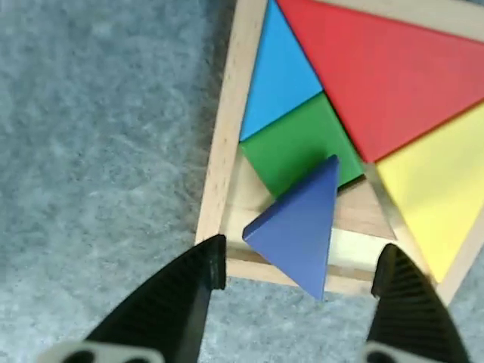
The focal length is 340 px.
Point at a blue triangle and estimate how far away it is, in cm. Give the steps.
Location: (284, 79)
Opposite edges: (254, 69), (320, 83)
Size in the image = sqrt((320 - 254)**2 + (83 - 69)**2) = 67 px
Real size ~ 2.3 cm
Depth = focal length * real size / size in the image = 340 * 2.3 / 67 = 11.7 cm
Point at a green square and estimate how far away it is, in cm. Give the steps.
Location: (286, 149)
Opposite edges: (260, 178), (344, 131)
Size in the image = sqrt((344 - 260)**2 + (178 - 131)**2) = 96 px
Real size ~ 3.5 cm
Depth = focal length * real size / size in the image = 340 * 3.5 / 96 = 12.4 cm
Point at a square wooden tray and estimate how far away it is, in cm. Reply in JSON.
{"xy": [236, 197], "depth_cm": 14.2}
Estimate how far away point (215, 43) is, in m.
0.119
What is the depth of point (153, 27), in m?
0.116
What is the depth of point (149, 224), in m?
0.148
